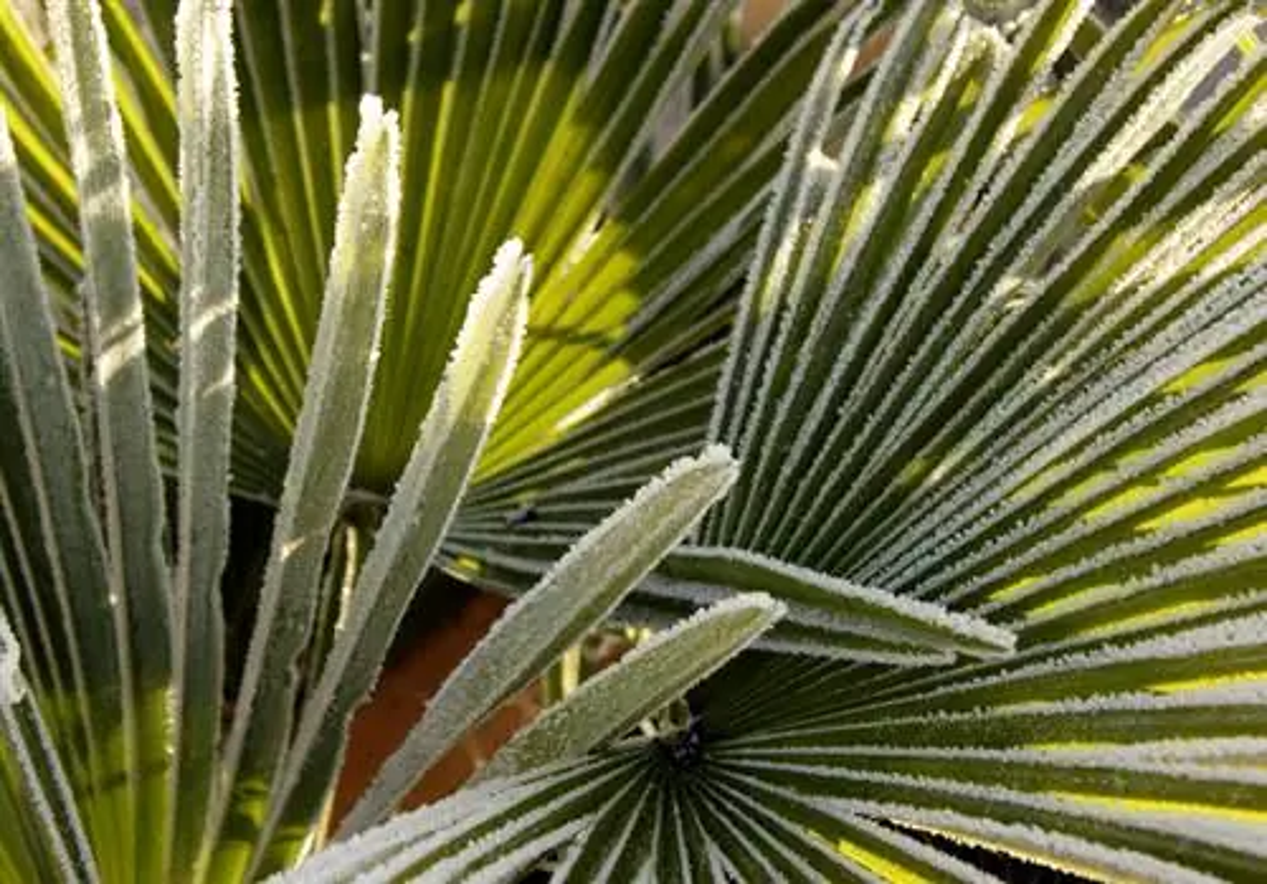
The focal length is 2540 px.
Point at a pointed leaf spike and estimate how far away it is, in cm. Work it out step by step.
Pixel: (318, 477)
Edges: (226, 872), (386, 112)
Size in the image = sqrt((386 - 226)^2 + (872 - 112)^2) = 777 px
Actual size ≈ 25.3 cm
Depth = focal length * actual size / size in the image = 2540 * 25.3 / 777 = 82.7 cm
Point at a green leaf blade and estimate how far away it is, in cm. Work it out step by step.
Pixel: (553, 616)
Edges: (340, 829), (725, 454)
Size in the image = sqrt((725 - 340)^2 + (829 - 454)^2) = 537 px
Actual size ≈ 16.8 cm
Depth = focal length * actual size / size in the image = 2540 * 16.8 / 537 = 79.5 cm
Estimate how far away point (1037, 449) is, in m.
0.903
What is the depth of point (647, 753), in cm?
88.6
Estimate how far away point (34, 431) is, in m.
0.878
